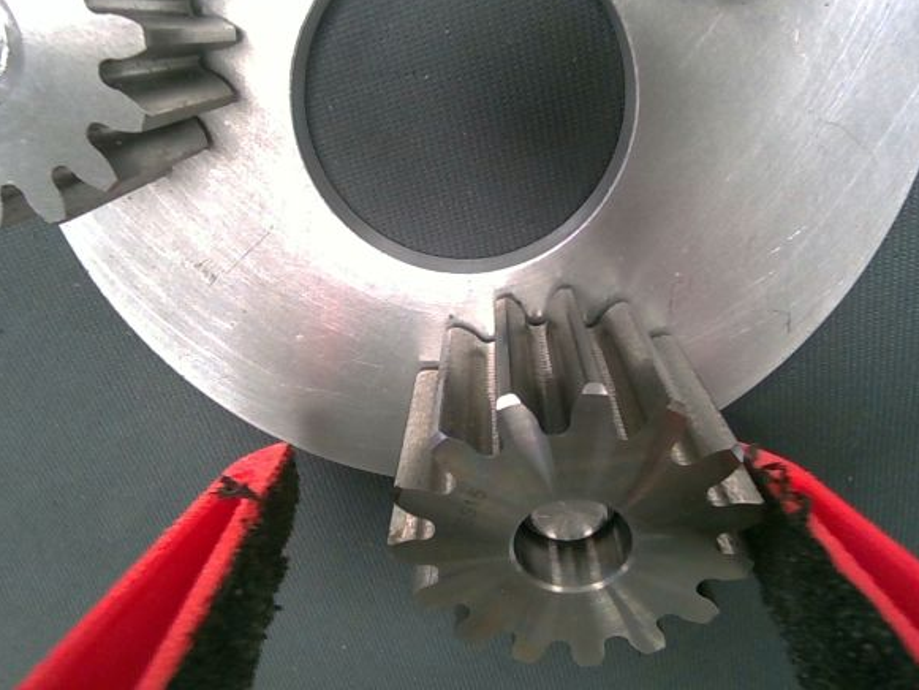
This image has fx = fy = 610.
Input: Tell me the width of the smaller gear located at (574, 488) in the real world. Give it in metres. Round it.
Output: 0.05 metres
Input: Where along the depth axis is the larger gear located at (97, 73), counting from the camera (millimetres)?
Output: 65 millimetres
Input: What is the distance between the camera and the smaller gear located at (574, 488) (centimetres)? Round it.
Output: 8 centimetres
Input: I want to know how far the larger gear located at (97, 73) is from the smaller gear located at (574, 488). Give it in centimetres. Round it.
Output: 7 centimetres
